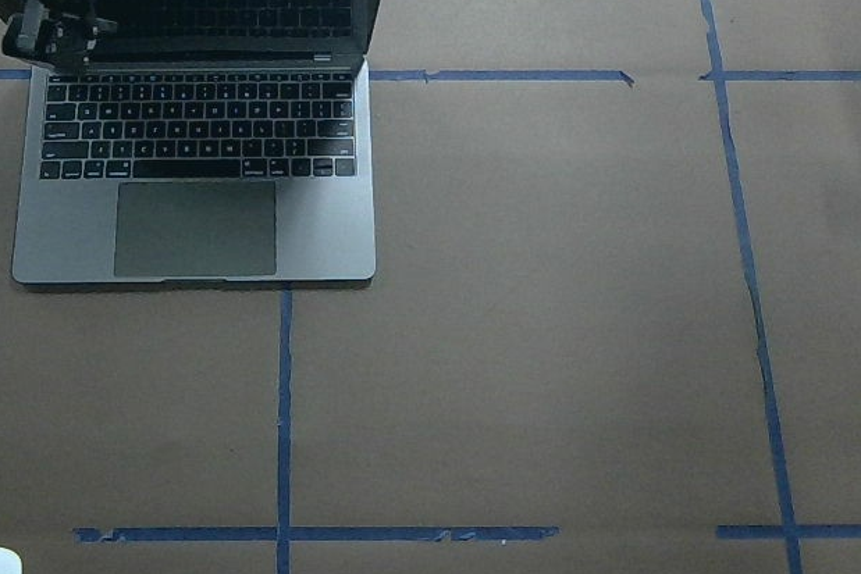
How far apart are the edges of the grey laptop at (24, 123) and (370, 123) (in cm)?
31.0
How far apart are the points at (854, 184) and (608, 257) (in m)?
0.236
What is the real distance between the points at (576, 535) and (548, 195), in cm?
28.3
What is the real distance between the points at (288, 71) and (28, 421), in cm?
37.6
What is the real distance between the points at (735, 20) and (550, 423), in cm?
43.0
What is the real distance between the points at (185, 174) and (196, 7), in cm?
15.9
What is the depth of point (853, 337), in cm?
81.7
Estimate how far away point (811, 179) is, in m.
0.863
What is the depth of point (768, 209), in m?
0.854
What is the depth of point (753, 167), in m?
0.866
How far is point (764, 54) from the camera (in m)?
0.904
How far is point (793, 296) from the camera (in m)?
0.826
